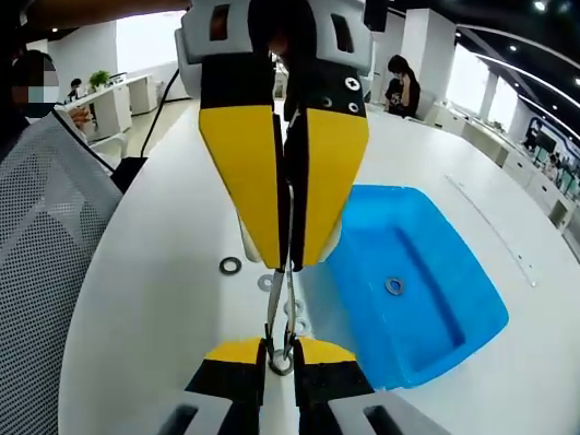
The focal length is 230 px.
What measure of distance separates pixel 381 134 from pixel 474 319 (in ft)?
1.628

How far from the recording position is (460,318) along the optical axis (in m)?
0.150

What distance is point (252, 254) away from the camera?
7.0 cm

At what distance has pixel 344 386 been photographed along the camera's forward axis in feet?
0.203

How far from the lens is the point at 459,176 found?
1.386ft

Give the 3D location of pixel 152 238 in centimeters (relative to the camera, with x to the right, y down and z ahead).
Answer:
(-13.6, 1.9, 19.9)

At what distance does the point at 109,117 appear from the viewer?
222.5cm

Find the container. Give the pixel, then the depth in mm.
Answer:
(422, 295), 179 mm

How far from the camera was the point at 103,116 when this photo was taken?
85.44 inches

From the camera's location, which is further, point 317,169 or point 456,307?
point 456,307

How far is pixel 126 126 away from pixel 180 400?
371.7 centimetres

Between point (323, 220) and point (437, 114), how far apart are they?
12.231 feet

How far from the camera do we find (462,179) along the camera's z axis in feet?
1.349

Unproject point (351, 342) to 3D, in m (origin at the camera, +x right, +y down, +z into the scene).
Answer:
(0.045, 0.090, 0.146)

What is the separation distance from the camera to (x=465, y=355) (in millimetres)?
90

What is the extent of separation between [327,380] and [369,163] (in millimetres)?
369

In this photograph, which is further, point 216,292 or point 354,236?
point 354,236

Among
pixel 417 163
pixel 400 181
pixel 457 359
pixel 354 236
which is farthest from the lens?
pixel 417 163
